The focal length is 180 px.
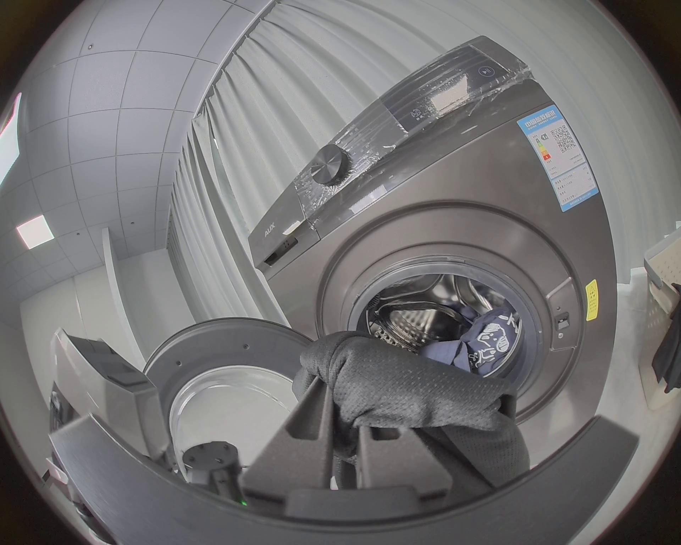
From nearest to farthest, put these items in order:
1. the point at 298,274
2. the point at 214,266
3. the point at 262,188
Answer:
1. the point at 298,274
2. the point at 262,188
3. the point at 214,266

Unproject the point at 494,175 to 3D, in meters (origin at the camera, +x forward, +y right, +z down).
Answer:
(0.152, 0.168, -0.106)

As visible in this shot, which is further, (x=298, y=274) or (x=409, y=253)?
(x=298, y=274)

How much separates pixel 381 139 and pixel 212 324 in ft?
1.298

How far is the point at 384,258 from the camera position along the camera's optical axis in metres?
0.271

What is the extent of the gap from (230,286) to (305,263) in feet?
4.642

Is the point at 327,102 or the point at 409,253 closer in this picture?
the point at 409,253

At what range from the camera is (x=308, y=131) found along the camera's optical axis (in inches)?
34.32

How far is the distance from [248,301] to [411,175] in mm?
1405

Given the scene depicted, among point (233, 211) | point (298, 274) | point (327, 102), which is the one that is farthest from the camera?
point (233, 211)

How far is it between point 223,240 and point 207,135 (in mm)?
1102

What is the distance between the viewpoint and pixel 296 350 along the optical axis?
1.079 ft

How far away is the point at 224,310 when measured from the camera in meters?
1.670

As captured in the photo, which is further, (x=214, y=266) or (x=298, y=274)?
(x=214, y=266)

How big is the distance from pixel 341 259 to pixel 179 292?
14.397ft

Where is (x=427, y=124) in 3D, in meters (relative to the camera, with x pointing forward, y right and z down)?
(0.163, 0.096, -0.167)

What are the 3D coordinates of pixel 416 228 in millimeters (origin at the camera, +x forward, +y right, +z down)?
(230, 97, -57)

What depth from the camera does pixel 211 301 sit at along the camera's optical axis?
1859 millimetres

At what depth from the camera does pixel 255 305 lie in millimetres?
1259

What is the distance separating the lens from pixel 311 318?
38.5cm

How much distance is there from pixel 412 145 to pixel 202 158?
202.5 cm

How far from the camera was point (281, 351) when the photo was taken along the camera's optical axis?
31.7 centimetres

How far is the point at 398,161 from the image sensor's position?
0.664ft
